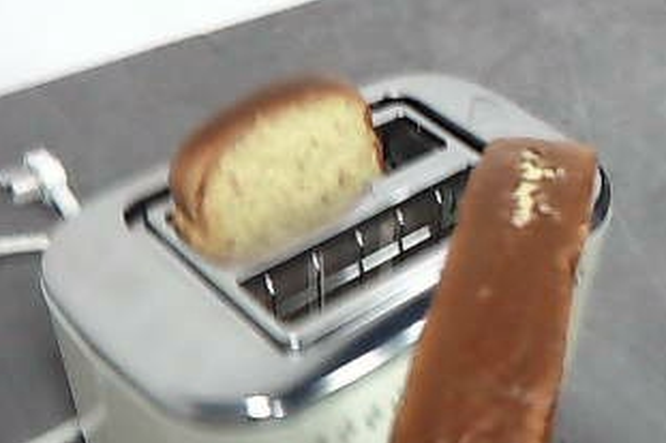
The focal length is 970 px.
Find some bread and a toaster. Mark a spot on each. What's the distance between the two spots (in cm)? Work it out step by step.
Bread: pixel (281, 161), depth ≈ 42.4 cm
Toaster: pixel (234, 390), depth ≈ 35.6 cm
Offset across the image ≈ 9.4 cm
Depth offset = 42.4 - 35.6 = 6.8 cm
Straight-line distance = sqrt(offset across the image^2 + depth offset^2) = sqrt(9.4^2 + 6.8^2) = 11.6 cm
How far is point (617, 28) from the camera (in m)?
0.959
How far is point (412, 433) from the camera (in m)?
0.099
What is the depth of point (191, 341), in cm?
37.1
